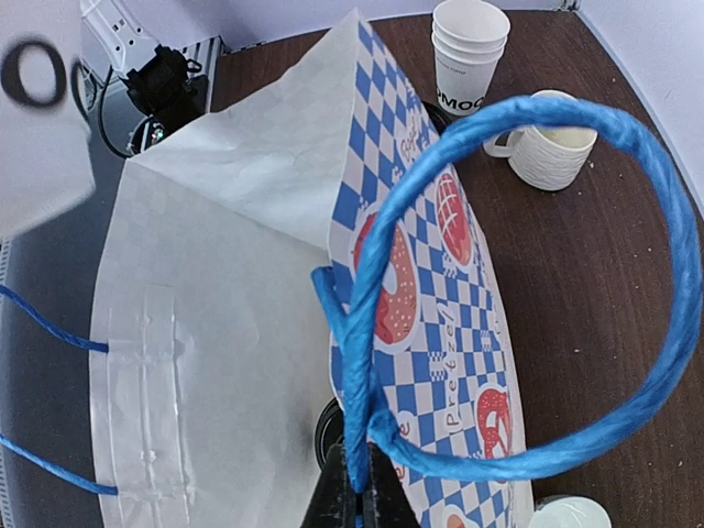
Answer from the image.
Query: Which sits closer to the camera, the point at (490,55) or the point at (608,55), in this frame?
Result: The point at (490,55)
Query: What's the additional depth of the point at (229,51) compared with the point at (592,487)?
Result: 12.8 inches
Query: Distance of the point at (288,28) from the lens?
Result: 24.2 inches
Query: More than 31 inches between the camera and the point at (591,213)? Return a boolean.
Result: False
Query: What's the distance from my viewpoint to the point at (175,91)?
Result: 17.4 inches
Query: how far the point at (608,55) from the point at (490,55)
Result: 14.5 inches
